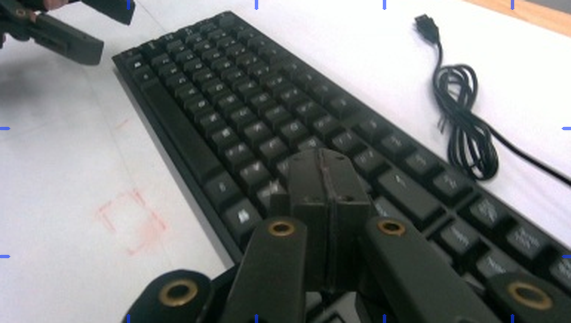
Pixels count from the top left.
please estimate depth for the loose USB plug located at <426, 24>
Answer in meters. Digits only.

0.311

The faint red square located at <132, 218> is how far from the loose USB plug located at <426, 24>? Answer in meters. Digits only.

0.308

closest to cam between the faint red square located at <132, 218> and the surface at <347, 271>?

surface at <347, 271>

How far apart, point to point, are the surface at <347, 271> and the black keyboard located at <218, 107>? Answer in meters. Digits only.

0.174

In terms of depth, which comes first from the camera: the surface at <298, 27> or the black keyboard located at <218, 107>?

black keyboard located at <218, 107>

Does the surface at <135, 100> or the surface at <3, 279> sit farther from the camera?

surface at <135, 100>

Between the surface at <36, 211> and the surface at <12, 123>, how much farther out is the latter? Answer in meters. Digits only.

0.059

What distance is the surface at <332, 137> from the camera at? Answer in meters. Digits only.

0.202

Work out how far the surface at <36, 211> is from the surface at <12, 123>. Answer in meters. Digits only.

0.108

